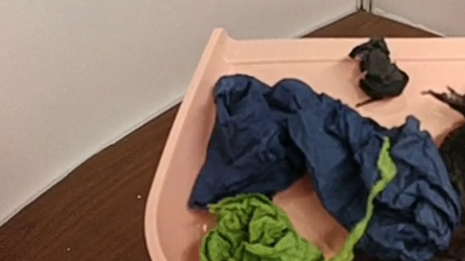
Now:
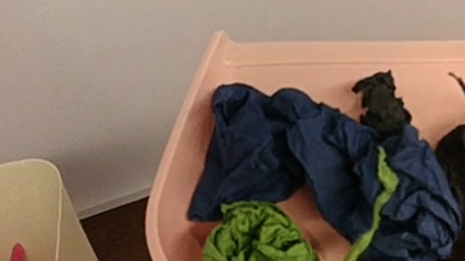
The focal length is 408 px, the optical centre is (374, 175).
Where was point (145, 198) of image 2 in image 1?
[14, 215]
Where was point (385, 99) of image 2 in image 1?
moved
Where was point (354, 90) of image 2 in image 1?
moved
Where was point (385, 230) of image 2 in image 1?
moved
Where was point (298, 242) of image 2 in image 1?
moved
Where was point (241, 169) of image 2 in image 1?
moved
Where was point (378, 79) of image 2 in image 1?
moved
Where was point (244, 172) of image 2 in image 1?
moved
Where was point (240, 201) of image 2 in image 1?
moved
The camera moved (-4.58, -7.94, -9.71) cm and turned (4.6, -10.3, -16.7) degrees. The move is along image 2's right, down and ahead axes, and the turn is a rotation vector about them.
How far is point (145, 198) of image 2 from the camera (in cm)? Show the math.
Same point in image 1: (14, 215)
Lens distortion: too large to triangulate
Depth by eye ≈ 58.7 cm
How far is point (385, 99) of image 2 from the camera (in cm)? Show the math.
Same point in image 1: it moved, so can't triangulate
Depth by eye ≈ 14.8 cm
